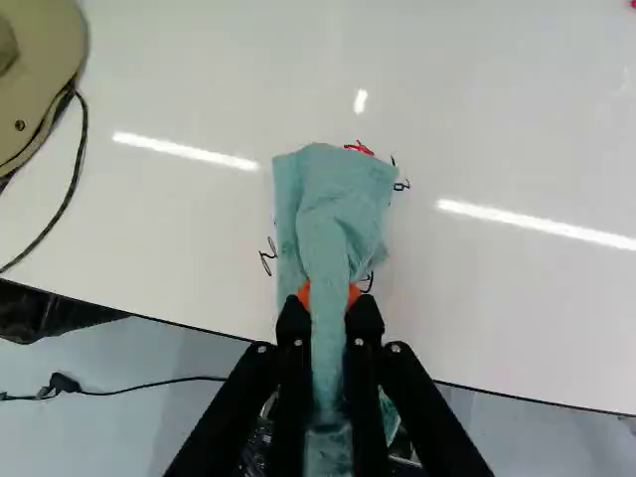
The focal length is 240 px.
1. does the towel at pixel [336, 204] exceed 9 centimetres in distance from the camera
Yes.
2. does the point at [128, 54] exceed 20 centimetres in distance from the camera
Yes.
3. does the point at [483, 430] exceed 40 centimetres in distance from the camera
Yes.
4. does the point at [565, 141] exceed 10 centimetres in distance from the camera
Yes.
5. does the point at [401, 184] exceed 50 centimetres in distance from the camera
No.
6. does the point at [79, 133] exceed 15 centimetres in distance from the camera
Yes.
